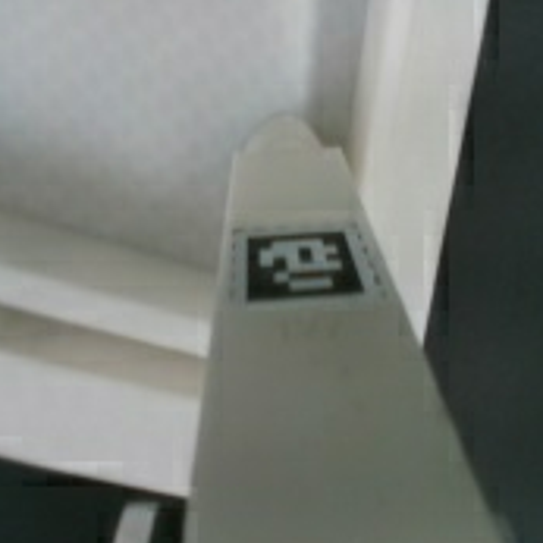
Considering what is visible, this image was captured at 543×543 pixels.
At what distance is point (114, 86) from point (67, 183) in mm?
25

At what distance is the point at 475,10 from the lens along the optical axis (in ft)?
0.45

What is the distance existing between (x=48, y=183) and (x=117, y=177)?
0.074 ft

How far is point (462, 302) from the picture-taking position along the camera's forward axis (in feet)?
0.61

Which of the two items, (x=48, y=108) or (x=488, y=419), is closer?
(x=48, y=108)

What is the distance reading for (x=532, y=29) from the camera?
16.7 cm

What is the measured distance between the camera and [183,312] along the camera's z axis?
0.482 feet

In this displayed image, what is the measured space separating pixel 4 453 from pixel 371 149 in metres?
0.12

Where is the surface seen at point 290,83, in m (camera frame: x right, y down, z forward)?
(0.006, -0.035, 0.164)

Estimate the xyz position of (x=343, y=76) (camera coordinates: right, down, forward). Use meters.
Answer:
(0.024, -0.036, 0.164)

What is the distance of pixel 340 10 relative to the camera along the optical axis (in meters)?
0.16

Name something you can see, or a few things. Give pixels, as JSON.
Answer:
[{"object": "held leg", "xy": [306, 375]}]

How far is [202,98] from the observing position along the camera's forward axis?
0.16 m

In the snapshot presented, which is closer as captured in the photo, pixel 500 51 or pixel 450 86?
pixel 450 86

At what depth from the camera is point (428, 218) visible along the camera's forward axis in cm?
14.7

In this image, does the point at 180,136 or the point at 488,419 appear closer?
the point at 180,136

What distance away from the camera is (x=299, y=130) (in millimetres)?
164

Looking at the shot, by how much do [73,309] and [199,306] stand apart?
36 millimetres
